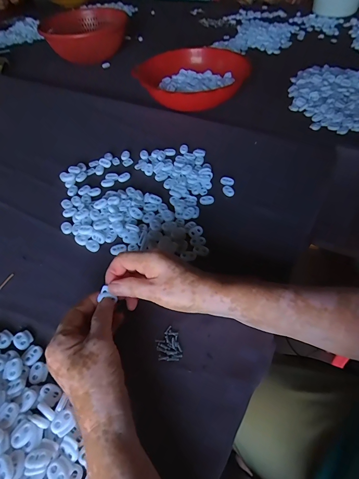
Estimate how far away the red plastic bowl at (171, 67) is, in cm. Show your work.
Edges: (131, 73), (250, 68)
Actual span ≈ 26.8 cm
Span in pixels = sqrt((250 - 131)^2 + (73 - 68)^2) = 119 px
Focal length ≈ 300 px
Depth = focal length * actual span / span in pixels = 300 * 26.8 / 119 = 67.6 cm
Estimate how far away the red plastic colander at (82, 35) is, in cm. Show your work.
Edges: (38, 30), (125, 30)
Actual span ≈ 25.5 cm
Span in pixels = 125 - 38 = 87 px
Depth = focal length * actual span / span in pixels = 300 * 25.5 / 87 = 87.9 cm
